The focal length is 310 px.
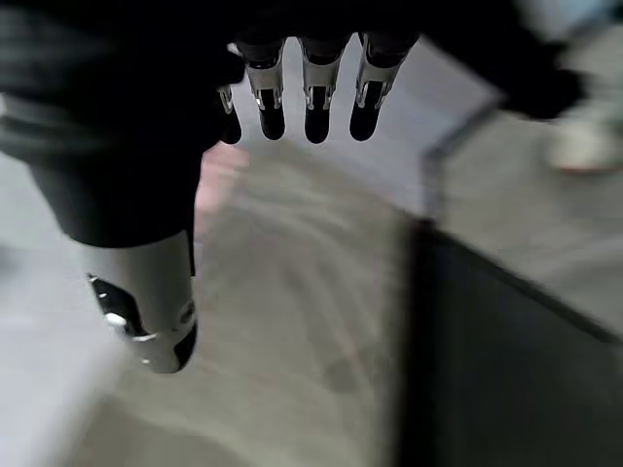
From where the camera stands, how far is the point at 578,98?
0.096 metres

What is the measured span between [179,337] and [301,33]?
0.287ft

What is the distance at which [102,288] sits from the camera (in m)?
0.069

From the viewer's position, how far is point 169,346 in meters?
0.093

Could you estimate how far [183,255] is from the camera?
0.077m

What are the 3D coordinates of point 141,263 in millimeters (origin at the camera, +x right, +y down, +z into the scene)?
(-33, 3, 65)

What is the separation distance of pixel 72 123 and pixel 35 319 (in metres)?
0.608

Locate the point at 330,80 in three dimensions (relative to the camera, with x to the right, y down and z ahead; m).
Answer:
(0.016, -0.081, 0.148)

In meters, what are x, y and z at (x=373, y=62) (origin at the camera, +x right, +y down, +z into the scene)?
(0.030, -0.072, 0.120)

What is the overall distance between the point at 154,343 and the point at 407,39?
4.37 inches

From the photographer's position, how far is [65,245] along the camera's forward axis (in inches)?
22.47

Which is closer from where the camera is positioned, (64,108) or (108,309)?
(64,108)

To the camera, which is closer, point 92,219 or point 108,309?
point 92,219

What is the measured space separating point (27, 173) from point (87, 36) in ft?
2.492

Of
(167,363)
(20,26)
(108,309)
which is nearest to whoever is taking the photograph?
(20,26)

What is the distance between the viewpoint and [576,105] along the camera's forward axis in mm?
98

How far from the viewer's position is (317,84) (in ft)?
0.486

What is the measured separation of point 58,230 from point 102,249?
666 millimetres

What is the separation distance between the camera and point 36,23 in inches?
1.65

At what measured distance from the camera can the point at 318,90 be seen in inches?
5.99

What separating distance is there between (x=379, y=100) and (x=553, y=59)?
7.2 centimetres

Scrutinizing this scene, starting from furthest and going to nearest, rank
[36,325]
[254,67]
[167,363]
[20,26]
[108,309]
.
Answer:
1. [36,325]
2. [254,67]
3. [167,363]
4. [108,309]
5. [20,26]

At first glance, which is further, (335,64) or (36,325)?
(36,325)
